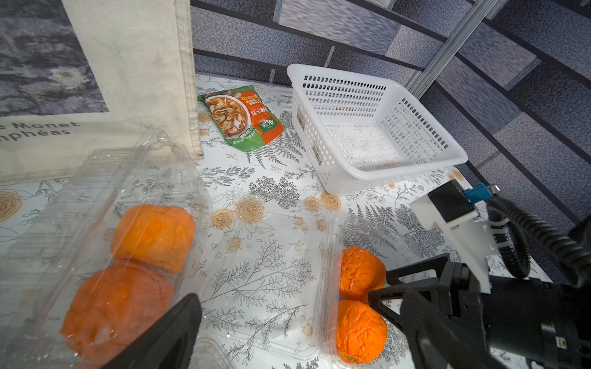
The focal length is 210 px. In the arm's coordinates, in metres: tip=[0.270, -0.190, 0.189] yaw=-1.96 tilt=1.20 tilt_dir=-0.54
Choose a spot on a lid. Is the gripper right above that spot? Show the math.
Lid: at (261, 294)
Where the gripper would land: (243, 341)
Gap right in the picture ≈ 0.014 m
Gap up in the picture ≈ 0.045 m
Picture right, in the arm's axes = (cos(yaw), sin(yaw)) = (cos(-1.96), sin(-1.96)) = (-0.379, -0.925)
Picture up, in the arm's axes = (-sin(yaw), cos(yaw)) = (0.925, -0.379)
Move = gap right × picture right + gap up × picture up = 0.014 × (-0.379, -0.925) + 0.045 × (0.925, -0.379) = (0.036, -0.030) m
Goal = tip + move = (0.270, -0.190) + (0.036, -0.030) = (0.306, -0.220) m
Length of the move = √(0.036² + (-0.030)²) = 0.047 m
Lined up (within 0.02 m)? 0.047 ≥ 0.02, so no
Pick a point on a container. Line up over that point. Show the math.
Container: at (355, 231)
Where the gripper would land: (243, 341)
Gap right in the picture ≈ 0.165 m
Gap up in the picture ≈ 0.148 m
Picture right, in the arm's axes = (cos(yaw), sin(yaw)) = (cos(-1.96), sin(-1.96)) = (-0.379, -0.925)
Picture up, in the arm's axes = (-sin(yaw), cos(yaw)) = (0.925, -0.379)
Move = gap right × picture right + gap up × picture up = 0.165 × (-0.379, -0.925) + 0.148 × (0.925, -0.379) = (0.074, -0.209) m
Goal = tip + move = (0.270, -0.190) + (0.074, -0.209) = (0.344, -0.399) m
Length of the move = √(0.074² + (-0.209)²) = 0.222 m
Lined up already (within 0.02 m)? 0.222 ≥ 0.02, so no
